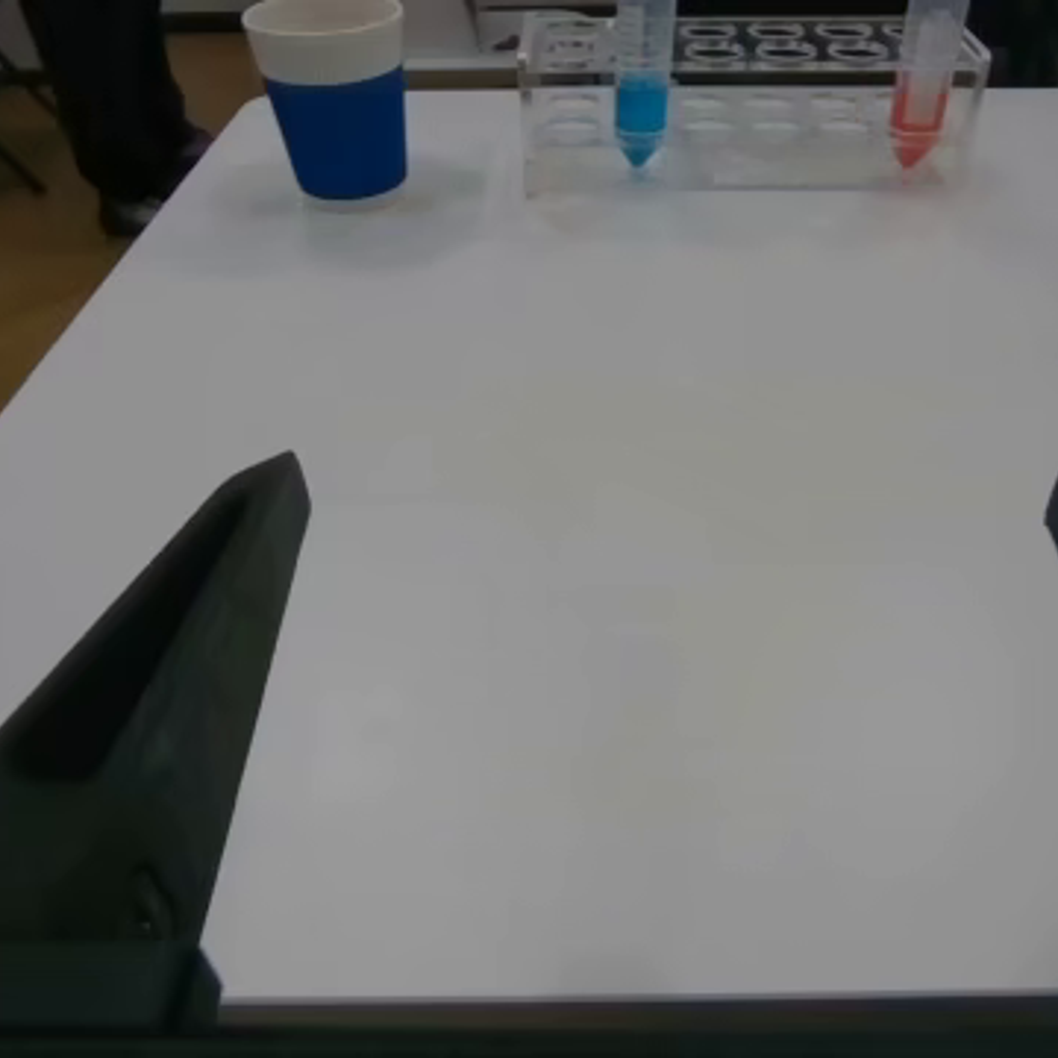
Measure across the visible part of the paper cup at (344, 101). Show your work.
Actual size ≈ 6.3 cm
Endpoints: (275, 104), (404, 99)
Size in the image = √((404 - 275)² + (104 - 99)²) = 129 px
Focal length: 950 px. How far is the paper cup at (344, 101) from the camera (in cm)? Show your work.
Depth = focal length · actual size / size in the image = 950 · 6.3 / 129 = 46.4 cm
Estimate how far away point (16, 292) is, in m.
1.873
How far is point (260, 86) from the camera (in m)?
2.730
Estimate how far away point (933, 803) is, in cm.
24.8
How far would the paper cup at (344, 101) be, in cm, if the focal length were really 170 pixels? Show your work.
Depth = focal length · actual size / size in the image = 170 · 6.3 / 129 = 8.3 cm
